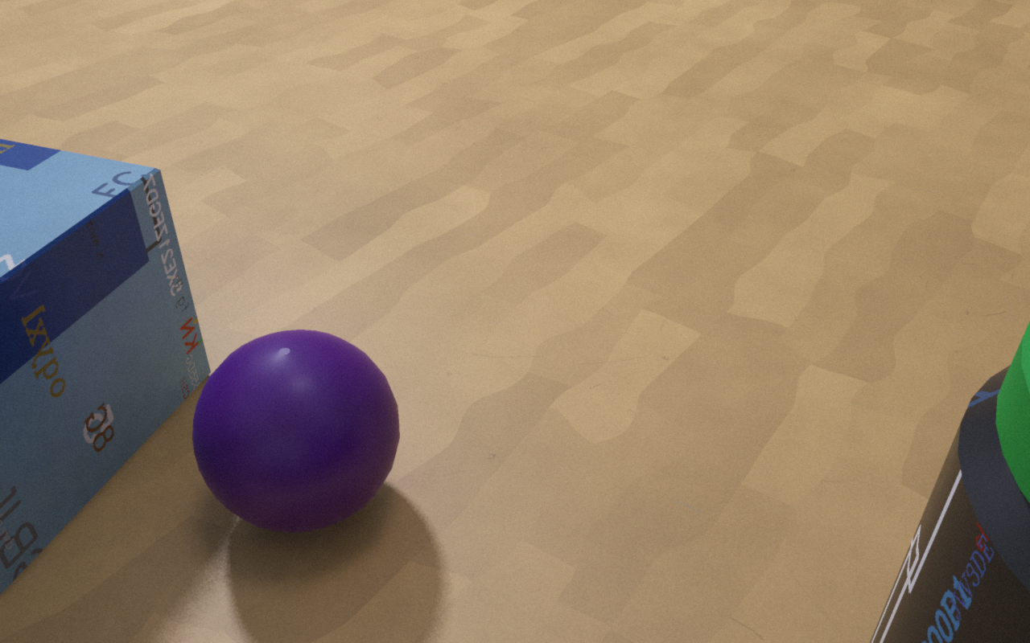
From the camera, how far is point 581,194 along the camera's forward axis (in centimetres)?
36.6

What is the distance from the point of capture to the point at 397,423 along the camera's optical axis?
0.220m

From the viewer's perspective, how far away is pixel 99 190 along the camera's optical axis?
224 millimetres

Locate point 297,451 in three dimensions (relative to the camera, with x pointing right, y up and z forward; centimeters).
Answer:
(-4.7, -2.8, 19.8)

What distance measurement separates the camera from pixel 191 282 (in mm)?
314

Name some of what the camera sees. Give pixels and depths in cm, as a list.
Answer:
- ball [295, 431]: 19.8 cm

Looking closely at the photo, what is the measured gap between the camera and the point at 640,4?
21.87 inches

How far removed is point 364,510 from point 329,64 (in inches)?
12.07

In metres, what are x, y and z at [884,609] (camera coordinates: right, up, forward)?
(0.069, -0.054, 0.171)

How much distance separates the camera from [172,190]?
14.42 inches

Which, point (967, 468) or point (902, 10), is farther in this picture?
point (902, 10)

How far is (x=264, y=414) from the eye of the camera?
0.651 feet

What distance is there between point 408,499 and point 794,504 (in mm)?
100

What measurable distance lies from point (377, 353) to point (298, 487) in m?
0.088

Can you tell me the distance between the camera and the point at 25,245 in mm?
204

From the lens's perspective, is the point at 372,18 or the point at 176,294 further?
the point at 372,18

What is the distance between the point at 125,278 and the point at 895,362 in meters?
0.224

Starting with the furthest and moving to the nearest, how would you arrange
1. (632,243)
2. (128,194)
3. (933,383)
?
(632,243) → (933,383) → (128,194)
